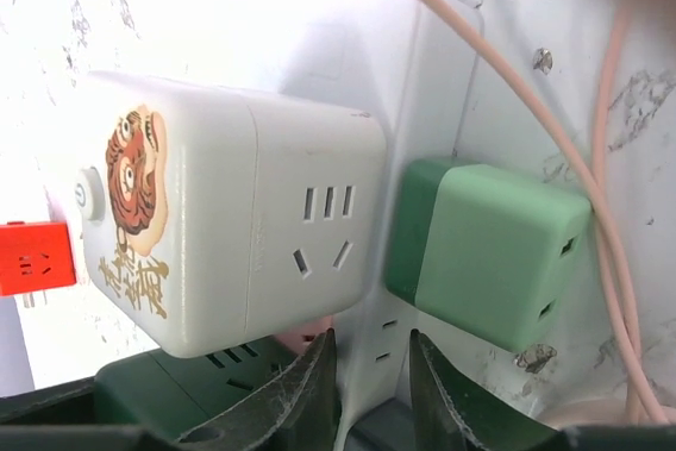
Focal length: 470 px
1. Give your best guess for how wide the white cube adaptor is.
0.072 metres, roughly.
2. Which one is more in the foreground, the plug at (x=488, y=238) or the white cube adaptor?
The white cube adaptor is closest.
